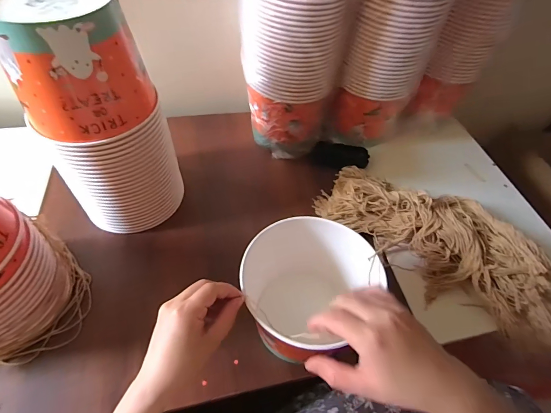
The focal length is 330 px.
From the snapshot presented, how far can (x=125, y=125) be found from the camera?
419 mm

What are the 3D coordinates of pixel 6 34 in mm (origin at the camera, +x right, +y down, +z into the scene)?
(-252, -163, 319)

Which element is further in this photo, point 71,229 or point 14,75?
point 71,229

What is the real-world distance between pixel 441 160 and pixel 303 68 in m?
0.402

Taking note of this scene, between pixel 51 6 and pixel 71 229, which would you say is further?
pixel 71 229

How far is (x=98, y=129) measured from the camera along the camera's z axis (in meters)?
0.401

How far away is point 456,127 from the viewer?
764mm

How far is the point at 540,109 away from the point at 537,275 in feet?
4.952

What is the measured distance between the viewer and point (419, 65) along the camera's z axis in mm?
561

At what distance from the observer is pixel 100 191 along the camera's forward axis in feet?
1.559

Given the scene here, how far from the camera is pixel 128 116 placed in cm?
41.6

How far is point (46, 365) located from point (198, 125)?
495mm

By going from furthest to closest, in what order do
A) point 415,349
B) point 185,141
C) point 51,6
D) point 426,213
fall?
1. point 185,141
2. point 426,213
3. point 51,6
4. point 415,349

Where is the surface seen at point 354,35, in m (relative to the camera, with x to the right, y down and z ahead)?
(0.135, -0.290, 0.542)

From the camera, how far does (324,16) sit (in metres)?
0.468

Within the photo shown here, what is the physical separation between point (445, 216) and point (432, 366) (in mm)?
342

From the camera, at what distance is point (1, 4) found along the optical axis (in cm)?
34.4

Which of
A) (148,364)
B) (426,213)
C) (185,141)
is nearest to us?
(148,364)

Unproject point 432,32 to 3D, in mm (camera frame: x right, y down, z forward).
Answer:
(254, -282, 511)

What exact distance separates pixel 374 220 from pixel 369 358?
13.19 inches

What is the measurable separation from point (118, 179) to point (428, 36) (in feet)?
1.732

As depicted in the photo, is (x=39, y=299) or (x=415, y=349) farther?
(x=39, y=299)

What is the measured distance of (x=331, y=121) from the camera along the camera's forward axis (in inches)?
27.05
